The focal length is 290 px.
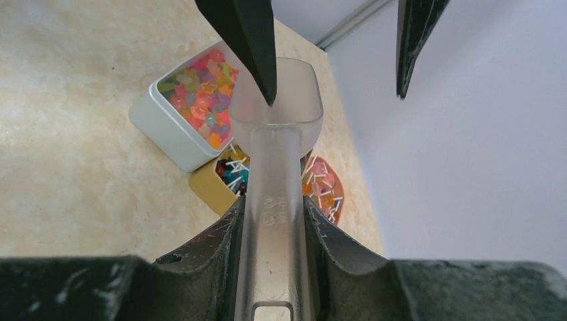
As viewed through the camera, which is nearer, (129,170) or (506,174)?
(129,170)

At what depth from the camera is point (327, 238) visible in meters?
0.09

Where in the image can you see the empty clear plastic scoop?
[295,108]

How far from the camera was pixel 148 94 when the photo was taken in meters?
0.29

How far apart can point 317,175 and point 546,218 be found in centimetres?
39.7

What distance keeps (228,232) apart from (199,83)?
32.9 centimetres

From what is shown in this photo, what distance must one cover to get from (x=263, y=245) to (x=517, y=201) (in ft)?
1.93

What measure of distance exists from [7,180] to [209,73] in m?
0.25

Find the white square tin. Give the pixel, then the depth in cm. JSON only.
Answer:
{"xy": [160, 130], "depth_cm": 31.0}

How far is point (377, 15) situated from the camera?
742 millimetres

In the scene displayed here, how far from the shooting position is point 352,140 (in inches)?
28.47

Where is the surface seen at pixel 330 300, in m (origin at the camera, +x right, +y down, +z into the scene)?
(0.011, 0.032, 0.067)

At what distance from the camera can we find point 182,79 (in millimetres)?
361

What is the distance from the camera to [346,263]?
72 mm

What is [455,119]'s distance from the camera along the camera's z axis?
0.59 m

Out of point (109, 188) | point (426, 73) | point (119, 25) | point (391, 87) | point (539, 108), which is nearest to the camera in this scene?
point (109, 188)

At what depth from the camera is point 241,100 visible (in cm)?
16.5

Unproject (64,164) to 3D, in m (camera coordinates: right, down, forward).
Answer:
(-0.197, 0.002, 0.257)

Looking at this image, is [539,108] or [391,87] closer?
[539,108]
